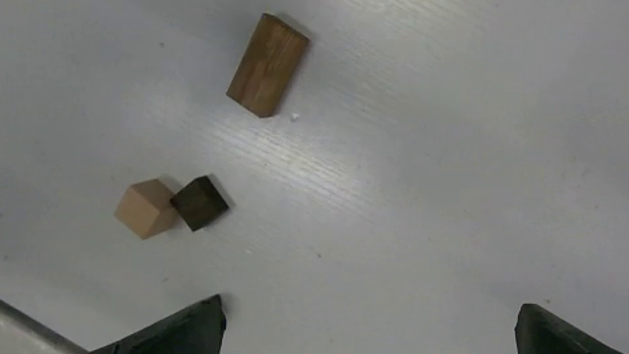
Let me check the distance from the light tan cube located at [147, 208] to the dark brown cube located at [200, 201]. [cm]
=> 3.7 centimeters
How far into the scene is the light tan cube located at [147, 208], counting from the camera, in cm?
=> 37.2 centimeters
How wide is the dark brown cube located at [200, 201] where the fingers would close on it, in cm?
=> 3.4 centimeters
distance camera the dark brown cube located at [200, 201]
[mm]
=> 376 millimeters
